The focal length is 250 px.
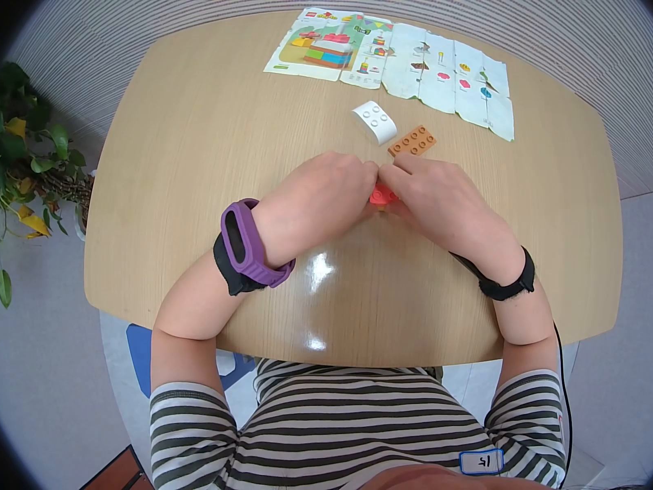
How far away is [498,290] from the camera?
195mm

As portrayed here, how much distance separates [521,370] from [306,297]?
0.939 ft

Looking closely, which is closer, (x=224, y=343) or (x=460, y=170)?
(x=460, y=170)

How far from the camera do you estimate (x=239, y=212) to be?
6.67 inches

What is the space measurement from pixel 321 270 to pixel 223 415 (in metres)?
0.196

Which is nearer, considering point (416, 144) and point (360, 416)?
point (360, 416)

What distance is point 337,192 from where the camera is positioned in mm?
183

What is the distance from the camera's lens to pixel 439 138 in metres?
0.301

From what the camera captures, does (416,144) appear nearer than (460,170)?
No

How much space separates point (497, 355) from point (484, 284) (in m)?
0.179

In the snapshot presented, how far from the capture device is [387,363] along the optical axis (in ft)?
0.950

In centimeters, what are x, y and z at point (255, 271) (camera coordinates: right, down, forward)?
(-4.9, 1.8, 16.6)

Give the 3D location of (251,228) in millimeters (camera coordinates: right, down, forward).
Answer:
(-52, -12, 168)

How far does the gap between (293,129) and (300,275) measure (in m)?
0.189

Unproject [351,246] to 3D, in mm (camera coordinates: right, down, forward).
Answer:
(30, 1, 299)

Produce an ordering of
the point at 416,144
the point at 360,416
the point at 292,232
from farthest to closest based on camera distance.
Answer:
the point at 416,144 → the point at 360,416 → the point at 292,232

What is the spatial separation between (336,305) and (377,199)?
0.132m

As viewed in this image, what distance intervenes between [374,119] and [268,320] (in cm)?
28.2

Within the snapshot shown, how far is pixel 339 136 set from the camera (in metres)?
0.305

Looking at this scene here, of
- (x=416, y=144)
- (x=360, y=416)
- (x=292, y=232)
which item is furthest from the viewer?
(x=416, y=144)

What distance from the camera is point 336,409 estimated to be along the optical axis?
0.209 metres

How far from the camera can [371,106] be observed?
0.936 feet

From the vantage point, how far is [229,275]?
184 millimetres
